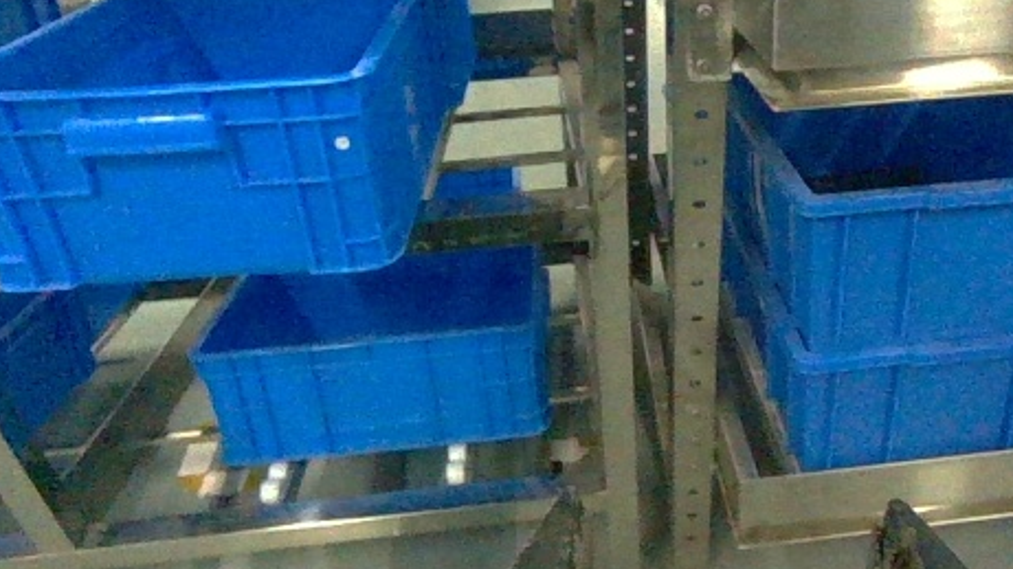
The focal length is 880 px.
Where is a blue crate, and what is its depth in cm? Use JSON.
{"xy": [416, 352], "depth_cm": 107.0}
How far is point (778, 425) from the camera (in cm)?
105.6
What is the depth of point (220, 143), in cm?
62.7
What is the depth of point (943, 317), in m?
0.888
